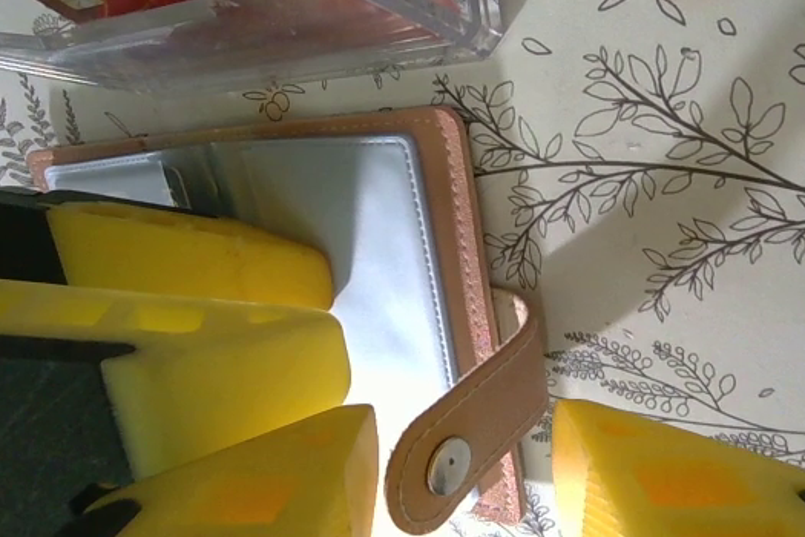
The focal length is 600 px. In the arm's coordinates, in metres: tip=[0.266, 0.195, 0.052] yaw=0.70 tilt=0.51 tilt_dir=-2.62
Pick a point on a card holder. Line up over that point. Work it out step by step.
Card holder: pixel (496, 401)
Going straight down, the gripper lands at: (492, 395)
Gap right in the image ≈ -0.002 m
Gap up in the image ≈ -0.006 m
Image right, in the arm's axes = (cos(yaw), sin(yaw)) = (cos(0.70), sin(0.70)) = (0.765, 0.644)
Image up, in the arm's axes = (-sin(yaw), cos(yaw)) = (-0.644, 0.765)
Move = gap right × image right + gap up × image up = -0.002 × (0.765, 0.644) + (-0.006) × (-0.644, 0.765) = (0.002, -0.006) m
New position = tip + move = (0.266, 0.195) + (0.002, -0.006) = (0.268, 0.189) m
Length of the move = √(0.002² + (-0.006)²) = 0.006 m
Lined up to begin with (within 0.02 m)? 0.006 < 0.02, so yes
